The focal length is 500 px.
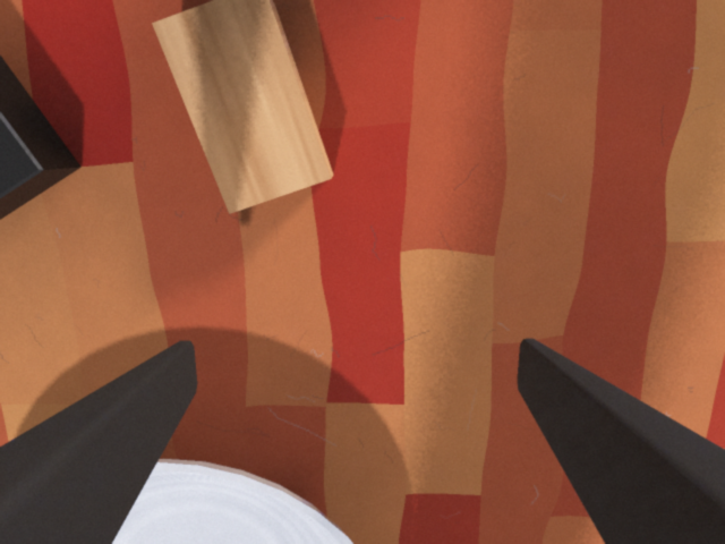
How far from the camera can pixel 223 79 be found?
154mm

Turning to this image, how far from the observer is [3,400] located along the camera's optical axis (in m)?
0.206

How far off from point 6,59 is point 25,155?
44 mm

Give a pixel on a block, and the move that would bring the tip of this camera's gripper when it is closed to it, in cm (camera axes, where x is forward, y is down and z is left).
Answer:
(245, 100), offset (0.4, -8.2, 3.5)

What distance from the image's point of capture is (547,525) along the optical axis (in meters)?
0.228

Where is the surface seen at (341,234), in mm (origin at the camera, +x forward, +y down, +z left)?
(192, -15, 8)

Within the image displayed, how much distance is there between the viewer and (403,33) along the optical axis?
175 millimetres

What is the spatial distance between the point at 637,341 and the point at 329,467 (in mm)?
142

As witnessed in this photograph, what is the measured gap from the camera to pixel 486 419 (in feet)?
0.702

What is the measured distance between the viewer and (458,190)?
18.9 cm

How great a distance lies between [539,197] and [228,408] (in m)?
0.153

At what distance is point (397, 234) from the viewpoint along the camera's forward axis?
19.3 cm

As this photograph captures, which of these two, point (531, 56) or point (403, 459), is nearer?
point (531, 56)

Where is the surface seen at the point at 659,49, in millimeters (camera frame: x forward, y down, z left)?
(179, -80, -107)

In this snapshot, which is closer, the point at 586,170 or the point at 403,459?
the point at 586,170

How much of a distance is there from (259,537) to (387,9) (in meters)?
0.222

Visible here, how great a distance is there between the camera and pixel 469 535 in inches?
8.99

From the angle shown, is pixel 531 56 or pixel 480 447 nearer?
pixel 531 56
